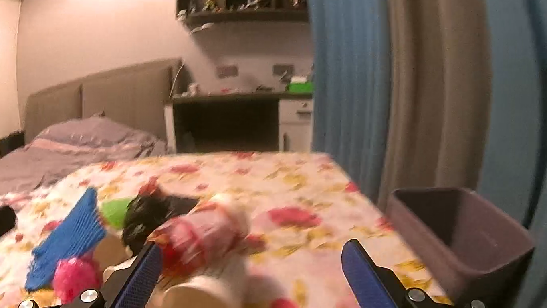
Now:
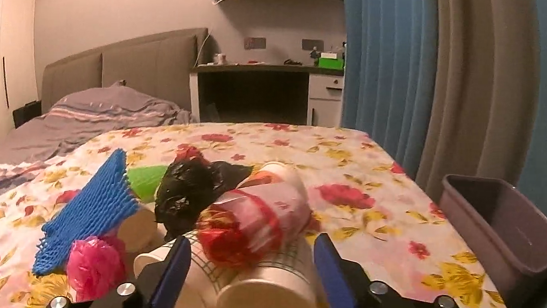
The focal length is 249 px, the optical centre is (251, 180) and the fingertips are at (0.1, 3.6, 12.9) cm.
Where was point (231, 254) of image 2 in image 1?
[169, 267]
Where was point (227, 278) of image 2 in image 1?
[172, 287]
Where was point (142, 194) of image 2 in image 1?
[115, 222]
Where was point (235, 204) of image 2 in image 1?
[171, 228]
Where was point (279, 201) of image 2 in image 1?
[204, 225]
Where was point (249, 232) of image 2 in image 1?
[180, 250]
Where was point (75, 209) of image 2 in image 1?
[58, 236]
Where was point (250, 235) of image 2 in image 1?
[180, 252]
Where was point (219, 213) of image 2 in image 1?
[160, 235]
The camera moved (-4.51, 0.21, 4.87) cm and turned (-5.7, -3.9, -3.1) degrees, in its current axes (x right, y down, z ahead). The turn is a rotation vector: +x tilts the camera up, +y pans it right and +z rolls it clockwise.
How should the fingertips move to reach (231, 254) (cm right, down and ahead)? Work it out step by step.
Same point in image 1: (169, 267)
Lens distortion: too large to triangulate
Estimated depth ≈ 14.4 cm
Right of the camera = (x − centre x) × depth ÷ focal length = (231 − 251) × 14.4 ÷ 249 = -1.2 cm
Down from the camera = (y − centre y) × depth ÷ focal length = (254 − 180) × 14.4 ÷ 249 = 4.3 cm
Offset = (right, down, depth) − fingertips = (-1.2, 4.3, 14.4) − (0.1, 3.6, 12.9) = (-1.3, 0.7, 1.5) cm
Between the fingers? maybe
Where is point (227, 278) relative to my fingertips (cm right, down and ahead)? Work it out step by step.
Same point in image 1: (172, 287)
Lens distortion: too large to triangulate
Estimated depth ≈ 16.3 cm
Right of the camera ≈ -1.6 cm
Down from the camera ≈ 6.8 cm
Offset = (right, down, depth) − fingertips = (-1.6, 6.8, 16.3) − (0.1, 3.6, 12.9) = (-1.7, 3.2, 3.4) cm
Between the fingers? no
